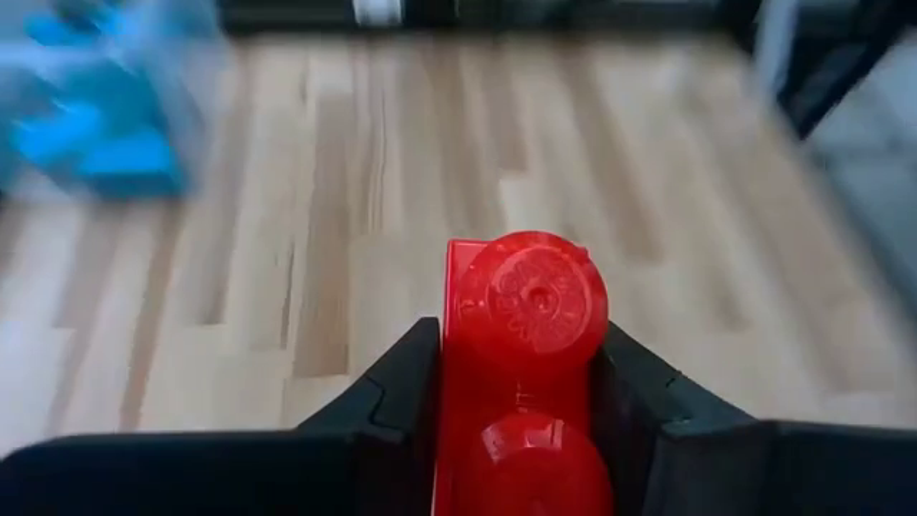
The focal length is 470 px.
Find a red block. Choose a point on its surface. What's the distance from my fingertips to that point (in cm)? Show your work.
Where the fingertips would meet: pixel (504, 343), depth ≈ 11.0 cm
Red block: pixel (520, 466), depth ≈ 7.2 cm
Ahead = object depth − fingertip depth = 7.2 − 11.0 = -3.8 cm
Right of the fingertips ≈ -0.1 cm
Down from the fingertips ≈ 1.3 cm
Straight-line distance = √(ahead² + right² + down²) = √((-3.8)² + (-0.1)² + 1.3²) = 4.0 cm
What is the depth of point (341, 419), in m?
0.062
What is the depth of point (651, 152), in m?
0.448
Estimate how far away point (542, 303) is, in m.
0.080
